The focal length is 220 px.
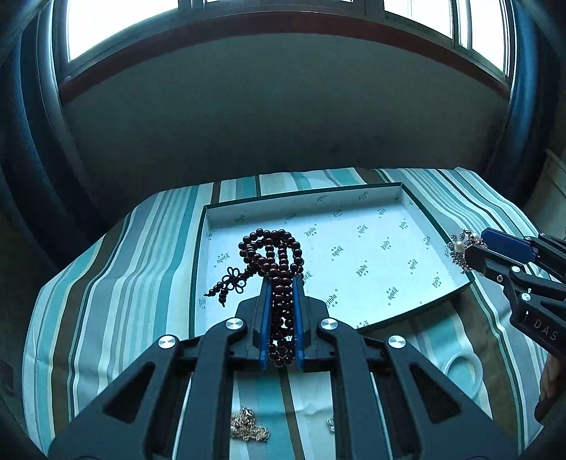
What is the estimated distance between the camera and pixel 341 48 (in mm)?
449

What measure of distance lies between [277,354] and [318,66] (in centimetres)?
66.4

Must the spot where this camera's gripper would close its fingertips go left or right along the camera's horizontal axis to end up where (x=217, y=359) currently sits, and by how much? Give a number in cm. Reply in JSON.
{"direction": "left", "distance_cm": 2.0}

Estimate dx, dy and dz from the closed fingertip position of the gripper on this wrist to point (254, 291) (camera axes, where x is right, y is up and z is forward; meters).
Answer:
(-0.033, -0.038, 0.118)

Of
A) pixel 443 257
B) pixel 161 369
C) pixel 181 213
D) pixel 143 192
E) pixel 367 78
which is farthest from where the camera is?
pixel 143 192

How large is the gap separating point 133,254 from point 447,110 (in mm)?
1120

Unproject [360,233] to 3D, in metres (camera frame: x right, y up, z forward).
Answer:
(0.114, -0.006, 0.306)

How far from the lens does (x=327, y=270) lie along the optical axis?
0.867 feet

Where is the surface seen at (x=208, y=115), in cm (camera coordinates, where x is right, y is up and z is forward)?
(-21.5, 32.9, 54.4)

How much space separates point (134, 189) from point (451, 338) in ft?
3.008

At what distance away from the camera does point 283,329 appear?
4.24 inches

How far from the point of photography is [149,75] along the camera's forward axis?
1.340ft

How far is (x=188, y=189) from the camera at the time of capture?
1.464ft

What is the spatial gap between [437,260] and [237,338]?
0.308 m

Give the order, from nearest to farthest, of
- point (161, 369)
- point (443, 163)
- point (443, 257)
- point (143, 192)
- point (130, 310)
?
point (161, 369)
point (130, 310)
point (443, 257)
point (143, 192)
point (443, 163)

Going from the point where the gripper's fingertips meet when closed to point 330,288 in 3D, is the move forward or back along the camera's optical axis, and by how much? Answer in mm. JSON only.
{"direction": "forward", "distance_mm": 115}

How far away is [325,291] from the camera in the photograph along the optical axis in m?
0.243

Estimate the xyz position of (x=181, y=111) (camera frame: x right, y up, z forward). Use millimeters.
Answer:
(-294, 340, 516)

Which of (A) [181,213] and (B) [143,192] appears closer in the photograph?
(A) [181,213]

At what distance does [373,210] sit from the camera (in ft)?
1.122

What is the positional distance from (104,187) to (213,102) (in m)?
0.520

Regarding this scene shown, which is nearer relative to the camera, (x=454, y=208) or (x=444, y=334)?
(x=444, y=334)

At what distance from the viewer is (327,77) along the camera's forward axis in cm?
51.4

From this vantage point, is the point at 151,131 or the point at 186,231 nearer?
the point at 186,231

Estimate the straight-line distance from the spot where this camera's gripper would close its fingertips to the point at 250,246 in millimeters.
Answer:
33

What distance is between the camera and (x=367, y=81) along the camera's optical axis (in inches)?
20.81

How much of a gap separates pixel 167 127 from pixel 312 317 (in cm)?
67.1
